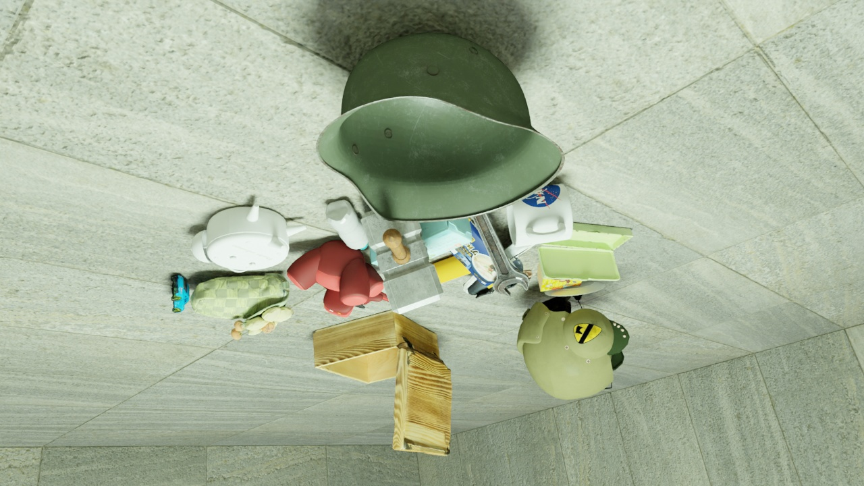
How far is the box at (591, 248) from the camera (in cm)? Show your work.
Edges: (542, 272), (631, 231)
Real span ≈ 18.9 cm
Span in the image = √((631 - 542)² + (272 - 231)²) = 98 px
Focal length ≈ 620 px
Depth = focal length · real span / span in the image = 620 · 18.9 / 98 = 119.6 cm
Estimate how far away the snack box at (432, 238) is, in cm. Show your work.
Edges: (369, 248), (472, 236)
Real span ≈ 18.2 cm
Span in the image = √((472 - 369)² + (248 - 236)²) = 104 px
Depth = focal length · real span / span in the image = 620 · 18.2 / 104 = 108.5 cm
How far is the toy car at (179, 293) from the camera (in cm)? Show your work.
Edges: (179, 273), (180, 312)
Real span ≈ 7.2 cm
Span in the image = √((180 - 179)² + (312 - 273)²) = 39 px
Depth = focal length · real span / span in the image = 620 · 7.2 / 39 = 114.5 cm
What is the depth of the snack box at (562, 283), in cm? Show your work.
Edges: (537, 267), (581, 284)
Real span ≈ 9.9 cm
Span in the image = √((581 - 537)² + (284 - 267)²) = 47 px
Depth = focal length · real span / span in the image = 620 · 9.9 / 47 = 130.6 cm
